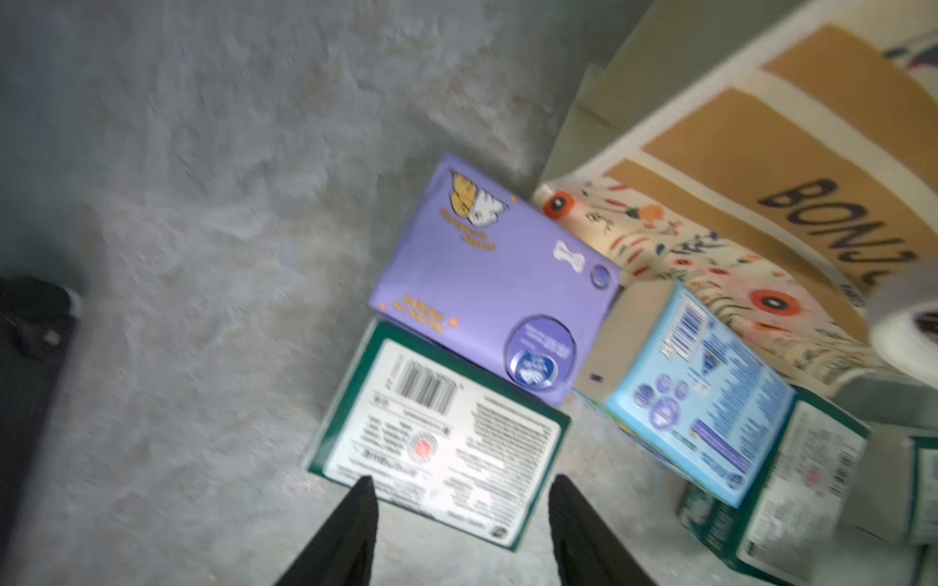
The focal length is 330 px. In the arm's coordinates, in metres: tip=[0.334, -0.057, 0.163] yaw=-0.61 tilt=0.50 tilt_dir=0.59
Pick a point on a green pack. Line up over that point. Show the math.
Green pack: pixel (431, 426)
Spot straight below the gripper: (429, 391)
Gap right in the image ≈ 0.002 m
Gap up in the image ≈ -0.020 m
Image right, in the arm's axes = (cos(yaw), sin(yaw)) = (cos(-0.61), sin(-0.61)) = (0.820, -0.573)
Image up, in the arm's axes = (-sin(yaw), cos(yaw)) = (0.573, 0.820)
Move = gap right × image right + gap up × image up = 0.002 × (0.820, -0.573) + (-0.020) × (0.573, 0.820) = (-0.010, -0.018) m
Target = tip + move = (0.334, -0.057) + (-0.010, -0.018) = (0.324, -0.075) m
Distance to move = √((-0.010)² + (-0.018)²) = 0.021 m
Lined up before the move (within 0.02 m)? 0.021 ≥ 0.02, so no
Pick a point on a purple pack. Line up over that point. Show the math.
Purple pack: pixel (490, 279)
Spot straight below the gripper: (429, 391)
Gap right in the image ≈ 0.036 m
Gap up in the image ≈ 0.060 m
Image right, in the arm's axes = (cos(yaw), sin(yaw)) = (cos(-0.61), sin(-0.61)) = (0.820, -0.573)
Image up, in the arm's axes = (-sin(yaw), cos(yaw)) = (0.573, 0.820)
Move = gap right × image right + gap up × image up = 0.036 × (0.820, -0.573) + 0.060 × (0.573, 0.820) = (0.064, 0.029) m
Target = tip + move = (0.334, -0.057) + (0.064, 0.029) = (0.398, -0.028) m
Distance to move = √(0.064² + 0.029²) = 0.070 m
Lined up before the move (within 0.02 m)? 0.070 ≥ 0.02, so no
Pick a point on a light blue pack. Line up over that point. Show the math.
Light blue pack: pixel (672, 375)
Spot straight below the gripper: (429, 391)
Gap right in the image ≈ 0.163 m
Gap up in the image ≈ 0.001 m
Image right, in the arm's axes = (cos(yaw), sin(yaw)) = (cos(-0.61), sin(-0.61)) = (0.820, -0.573)
Image up, in the arm's axes = (-sin(yaw), cos(yaw)) = (0.573, 0.820)
Move = gap right × image right + gap up × image up = 0.163 × (0.820, -0.573) + 0.001 × (0.573, 0.820) = (0.134, -0.093) m
Target = tip + move = (0.334, -0.057) + (0.134, -0.093) = (0.468, -0.150) m
Distance to move = √(0.134² + (-0.093)²) = 0.163 m
Lined up before the move (within 0.02 m)? 0.163 ≥ 0.02, so no
